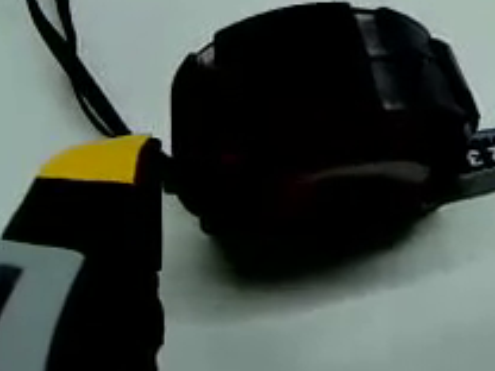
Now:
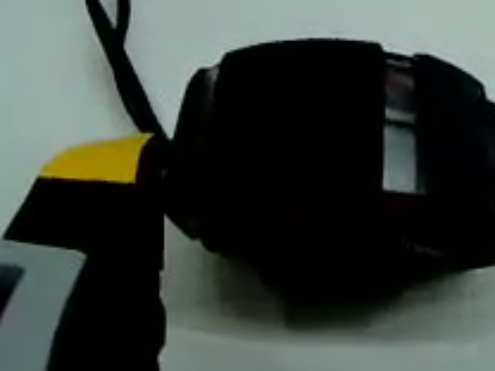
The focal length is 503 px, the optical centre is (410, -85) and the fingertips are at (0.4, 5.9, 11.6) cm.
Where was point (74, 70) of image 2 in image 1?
[32, 90]
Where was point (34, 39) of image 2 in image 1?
out of view
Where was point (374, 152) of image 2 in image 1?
[368, 85]
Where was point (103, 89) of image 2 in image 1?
[64, 105]
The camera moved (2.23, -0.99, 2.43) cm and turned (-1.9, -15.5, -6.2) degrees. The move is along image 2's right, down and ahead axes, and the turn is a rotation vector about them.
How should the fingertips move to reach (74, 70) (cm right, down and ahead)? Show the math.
In image 1: (32, 90)
Lens distortion: too large to triangulate
Depth by eye: about 15.8 cm
Right of the camera: about -13.1 cm
Down from the camera: about 6.0 cm
From the fingertips = (right, down, depth) - fingertips = (-13.1, 6.0, 15.8) - (0.4, 5.9, 11.6) = (-13.5, 0.1, 4.2) cm
If I closed now, would that point be between the fingertips? no
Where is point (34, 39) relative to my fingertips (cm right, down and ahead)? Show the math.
In image 1: out of view, so can't triangulate
Depth by eye: about 16.1 cm
Right of the camera: about -15.6 cm
Down from the camera: about 5.1 cm
From the fingertips = (right, down, depth) - fingertips = (-15.6, 5.1, 16.1) - (0.4, 5.9, 11.6) = (-16.0, -0.8, 4.5) cm
If I closed now, would that point be between the fingertips? no
